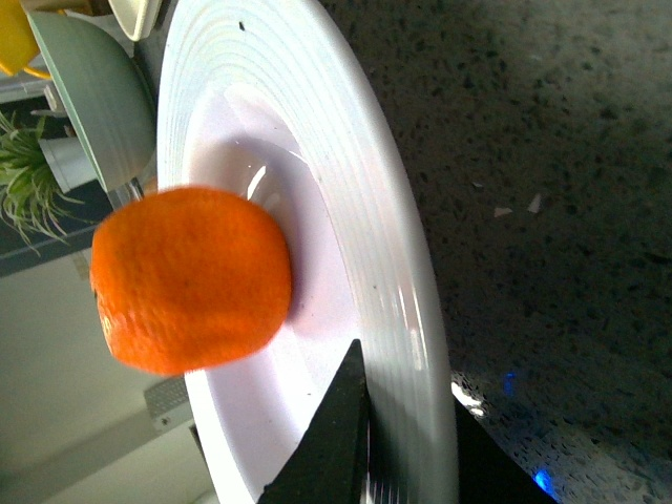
**Question:** which of the point at (464, 359) and the point at (265, 303) does the camera see from farther away
**Answer:** point at (265, 303)

**Question:** is the camera less than 20 centimetres away from the point at (335, 297)
**Answer:** Yes

**Question:** Check whether the point at (568, 261) lies at a greater depth than the point at (248, 321).
**Answer:** No

**Question:** What distance is there between the point at (265, 303) and the point at (464, 359) (centimetres)? Number only.
**Answer:** 6.9

